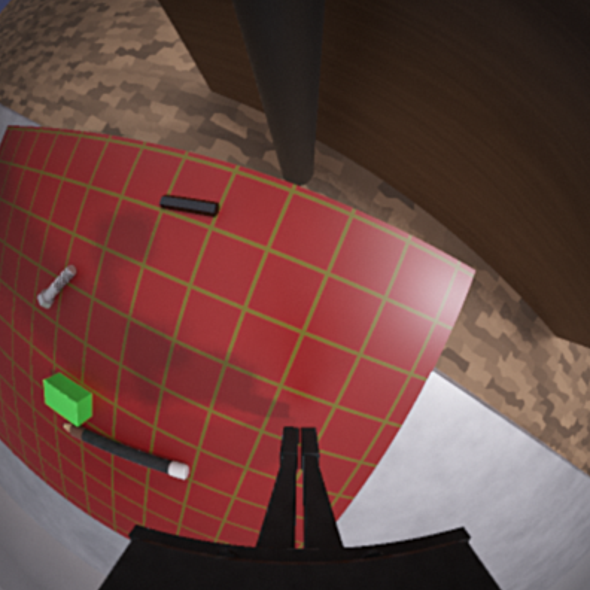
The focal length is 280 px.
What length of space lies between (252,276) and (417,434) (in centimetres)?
14.8

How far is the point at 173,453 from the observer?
0.559ft

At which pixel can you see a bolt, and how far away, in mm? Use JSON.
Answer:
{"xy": [55, 288], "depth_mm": 153}

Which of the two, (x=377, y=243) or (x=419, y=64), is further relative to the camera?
(x=419, y=64)

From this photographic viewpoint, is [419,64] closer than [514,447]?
No

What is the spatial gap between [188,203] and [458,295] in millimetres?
166

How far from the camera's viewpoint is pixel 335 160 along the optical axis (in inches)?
29.38

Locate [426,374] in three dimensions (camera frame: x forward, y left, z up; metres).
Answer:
(0.157, -0.081, -0.049)

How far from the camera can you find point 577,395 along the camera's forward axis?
2.541 feet

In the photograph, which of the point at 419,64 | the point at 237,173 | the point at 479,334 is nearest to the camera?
the point at 237,173

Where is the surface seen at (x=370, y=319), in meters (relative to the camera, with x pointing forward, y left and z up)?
(0.155, -0.042, -0.014)

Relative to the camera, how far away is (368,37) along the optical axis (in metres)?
0.278

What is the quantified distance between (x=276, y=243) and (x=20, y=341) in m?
0.252

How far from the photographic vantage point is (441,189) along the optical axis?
0.576 m

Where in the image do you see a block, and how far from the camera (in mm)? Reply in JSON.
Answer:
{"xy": [69, 398], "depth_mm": 150}

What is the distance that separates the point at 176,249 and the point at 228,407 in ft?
0.331

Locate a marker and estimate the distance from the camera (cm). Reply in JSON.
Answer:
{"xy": [128, 452], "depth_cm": 16.3}

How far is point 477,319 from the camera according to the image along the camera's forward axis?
77.0cm

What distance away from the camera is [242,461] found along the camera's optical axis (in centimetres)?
16.8

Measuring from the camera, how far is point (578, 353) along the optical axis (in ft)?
2.485
